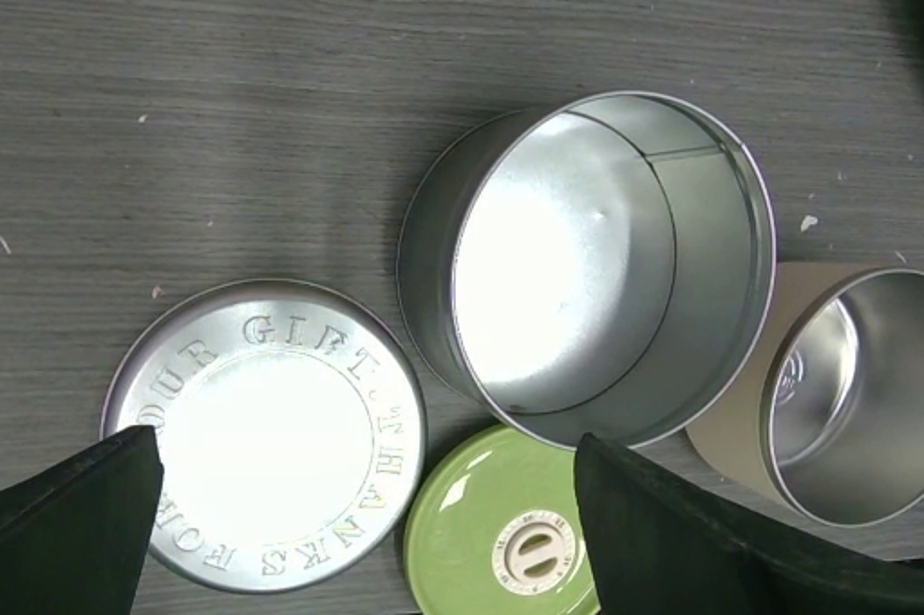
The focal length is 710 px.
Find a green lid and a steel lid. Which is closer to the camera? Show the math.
Green lid: at (494, 548), depth ≈ 32.6 cm
Steel lid: at (277, 395), depth ≈ 28.3 cm
Depths: 28.3 < 32.6
Answer: steel lid
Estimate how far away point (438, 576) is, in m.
0.318
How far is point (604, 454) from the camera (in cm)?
13.1
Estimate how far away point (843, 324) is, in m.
0.357
